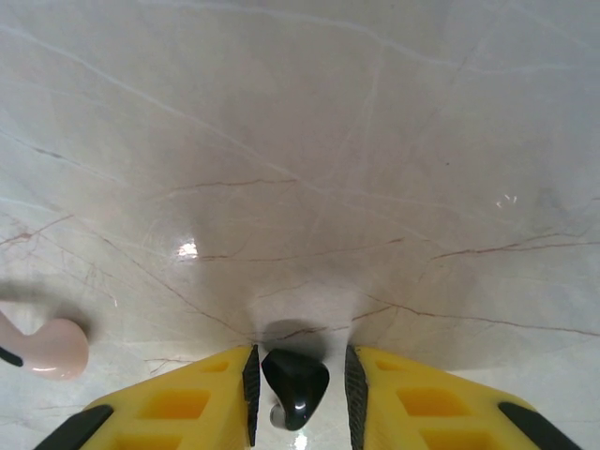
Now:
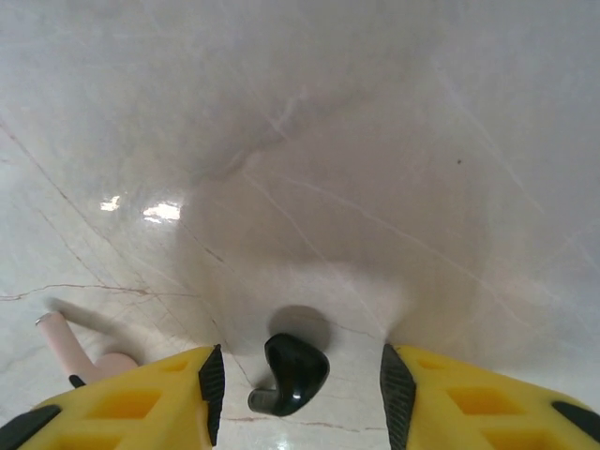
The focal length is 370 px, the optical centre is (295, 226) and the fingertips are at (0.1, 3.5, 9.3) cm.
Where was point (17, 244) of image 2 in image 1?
out of view
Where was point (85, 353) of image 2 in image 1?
[14, 325]
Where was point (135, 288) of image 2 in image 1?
[17, 234]
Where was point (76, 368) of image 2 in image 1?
[3, 340]
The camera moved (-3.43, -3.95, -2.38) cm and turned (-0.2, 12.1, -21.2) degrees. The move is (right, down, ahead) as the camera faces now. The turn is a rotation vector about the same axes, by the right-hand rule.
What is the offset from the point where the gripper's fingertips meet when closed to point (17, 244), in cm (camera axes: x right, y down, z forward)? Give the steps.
Same point in image 1: out of view, so can't triangulate
Depth ~ 8.8 cm
Right of the camera = (x - centre x) * depth / focal length = (17 - 295) * 8.8 / 370 = -6.6 cm
Down from the camera = (y - centre y) * depth / focal length = (244 - 226) * 8.8 / 370 = 0.4 cm
Offset = (right, down, depth) - fingertips = (-6.6, 0.4, 8.8) - (0.1, 3.5, 9.3) = (-6.7, -3.1, -0.5) cm
Would the fingertips close on that exact spot? no
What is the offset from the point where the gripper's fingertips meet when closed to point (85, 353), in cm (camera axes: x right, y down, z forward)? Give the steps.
Same point in image 1: (14, 325)
Lens distortion: small
Without the rotation = (14, 325) rotated by (0.2, -12.1, 21.2) degrees = (-157, 197)
Parallax in x = -157 - 85 = -242 px
Pixels from centre = -157 - 295 = -452 px
Depth = (focal length * move right - pixels from centre * move ahead) / parallax = (370 * (-3.43) - (-452) * (-2.38)) / (-242) = (-1269.1 - 1075.76) / (-242) = -2344.86 / (-242) = 9.7 cm
Right of the camera = (x - centre x) * depth / focal length = (85 - 295) * 9.7 / 370 = -5.5 cm
Down from the camera = (y - centre y) * depth / focal length = (353 - 226) * 9.7 / 370 = 3.3 cm
Offset = (right, down, depth) - fingertips = (-5.5, 3.3, 9.7) - (0.1, 3.5, 9.3) = (-5.6, -0.2, 0.4) cm
Would the fingertips close on that exact spot? no
